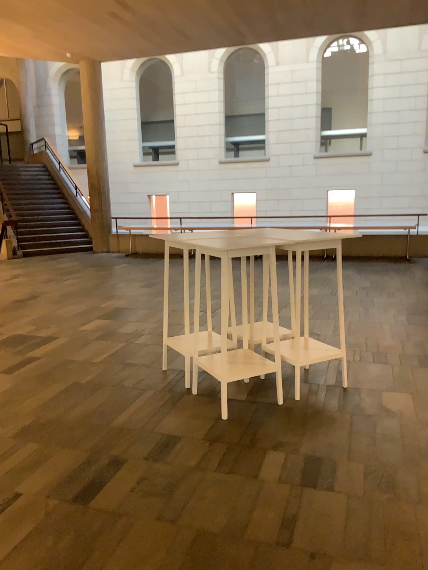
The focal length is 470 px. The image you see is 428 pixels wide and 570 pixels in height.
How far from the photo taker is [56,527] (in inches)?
85.1

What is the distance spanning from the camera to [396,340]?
4.57m

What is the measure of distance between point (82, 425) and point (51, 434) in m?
0.20

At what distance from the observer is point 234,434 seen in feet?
9.87

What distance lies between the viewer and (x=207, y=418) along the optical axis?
323 cm

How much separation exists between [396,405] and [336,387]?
1.55 ft

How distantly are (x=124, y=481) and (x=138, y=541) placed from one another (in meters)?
0.46

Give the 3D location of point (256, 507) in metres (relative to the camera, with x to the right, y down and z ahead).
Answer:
(0.21, 1.10, 2.28)

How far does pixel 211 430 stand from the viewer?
3.08m

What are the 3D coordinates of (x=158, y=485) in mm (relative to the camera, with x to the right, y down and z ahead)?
(-286, 1081, 2475)

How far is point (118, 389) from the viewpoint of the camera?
145 inches

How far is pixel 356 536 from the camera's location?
2082mm

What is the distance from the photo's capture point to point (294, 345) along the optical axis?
365cm

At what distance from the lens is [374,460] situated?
2645mm

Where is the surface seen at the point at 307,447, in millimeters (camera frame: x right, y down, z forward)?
(562, 1004, 2814)

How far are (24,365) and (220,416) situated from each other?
2.02 metres

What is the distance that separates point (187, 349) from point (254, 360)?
529 millimetres
